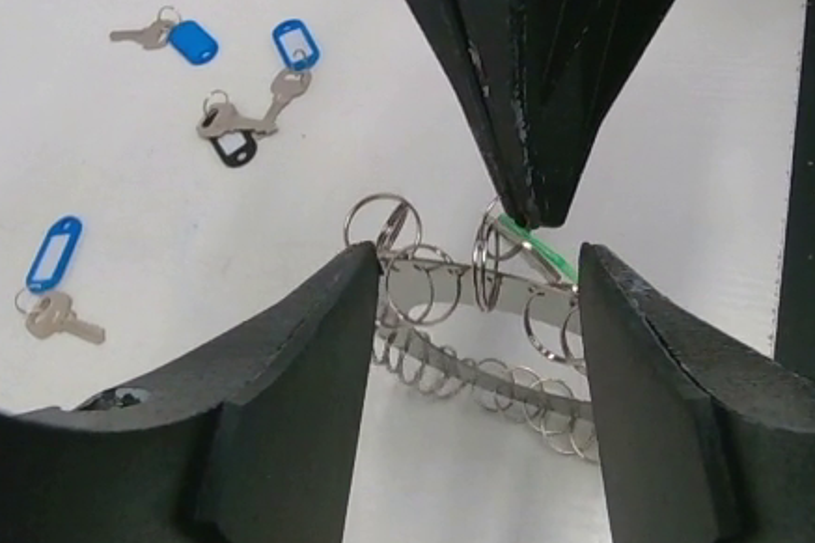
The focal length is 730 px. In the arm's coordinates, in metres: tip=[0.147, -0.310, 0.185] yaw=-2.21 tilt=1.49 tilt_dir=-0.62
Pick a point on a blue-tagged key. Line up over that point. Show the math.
Blue-tagged key: at (58, 247)
Going straight down, the gripper lands at: (585, 460)
Error right in the image: about -0.289 m
Error up in the image: about 0.127 m
Image right, in the arm's axes = (cos(yaw), sin(yaw)) = (cos(-2.21), sin(-2.21)) = (-0.597, -0.803)
Image up, in the arm's axes = (-sin(yaw), cos(yaw)) = (0.803, -0.597)
Move = error right * image right + error up * image up = -0.289 * (-0.597, -0.803) + 0.127 * (0.803, -0.597) = (0.275, 0.156) m
Target = tip + move = (0.147, -0.310) + (0.275, 0.156) = (0.422, -0.154) m
Length of the move = sqrt(0.275^2 + 0.156^2) = 0.316 m
Lined up before the move (within 0.02 m)? 0.316 >= 0.02, so no
